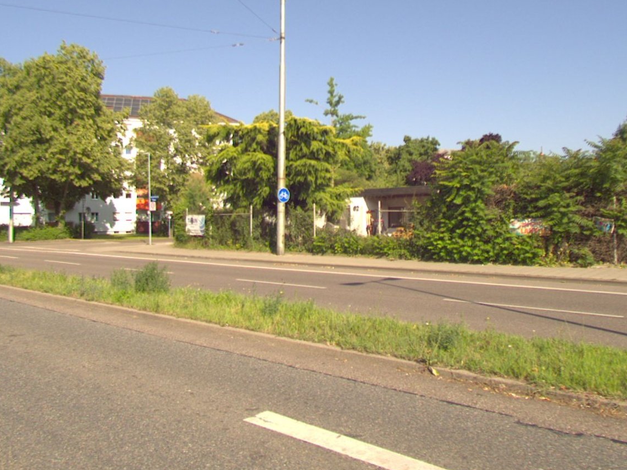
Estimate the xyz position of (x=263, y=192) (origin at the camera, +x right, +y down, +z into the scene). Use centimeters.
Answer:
(-222, -184, 2463)

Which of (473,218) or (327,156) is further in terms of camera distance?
(327,156)

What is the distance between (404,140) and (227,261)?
1614 inches

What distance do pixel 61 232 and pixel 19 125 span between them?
29.0 ft

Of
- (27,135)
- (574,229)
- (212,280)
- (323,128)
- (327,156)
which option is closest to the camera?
(212,280)

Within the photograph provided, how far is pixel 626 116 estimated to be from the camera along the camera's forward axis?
4425 cm

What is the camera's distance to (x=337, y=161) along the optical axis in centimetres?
2572

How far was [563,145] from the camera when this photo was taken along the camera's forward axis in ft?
59.1

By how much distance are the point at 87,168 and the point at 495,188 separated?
1309 inches

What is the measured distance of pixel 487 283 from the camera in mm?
13036

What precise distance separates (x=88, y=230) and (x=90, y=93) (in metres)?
11.7

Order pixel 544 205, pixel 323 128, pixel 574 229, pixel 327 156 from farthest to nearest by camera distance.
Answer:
pixel 327 156 > pixel 323 128 > pixel 544 205 > pixel 574 229

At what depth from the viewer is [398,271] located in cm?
1774

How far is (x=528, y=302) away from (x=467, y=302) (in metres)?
1.07

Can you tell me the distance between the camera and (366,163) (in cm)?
6941

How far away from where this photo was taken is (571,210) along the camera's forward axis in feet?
55.4

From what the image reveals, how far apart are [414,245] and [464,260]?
2.01 m

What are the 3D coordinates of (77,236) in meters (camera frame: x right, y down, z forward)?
(-20.57, 0.11, 48.07)

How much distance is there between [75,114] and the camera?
43219mm

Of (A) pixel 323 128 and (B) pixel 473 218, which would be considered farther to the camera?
(A) pixel 323 128

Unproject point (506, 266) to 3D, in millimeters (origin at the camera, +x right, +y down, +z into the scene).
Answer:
(5845, 917, 16865)

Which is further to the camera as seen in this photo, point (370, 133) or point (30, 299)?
point (370, 133)

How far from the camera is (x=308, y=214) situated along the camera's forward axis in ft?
77.7
